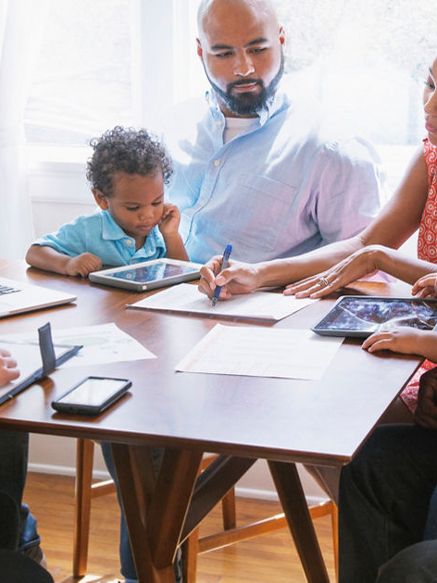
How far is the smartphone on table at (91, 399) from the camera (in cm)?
163.4
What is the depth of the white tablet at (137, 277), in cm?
237.3
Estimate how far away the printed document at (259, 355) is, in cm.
185.6
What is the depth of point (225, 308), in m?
2.18
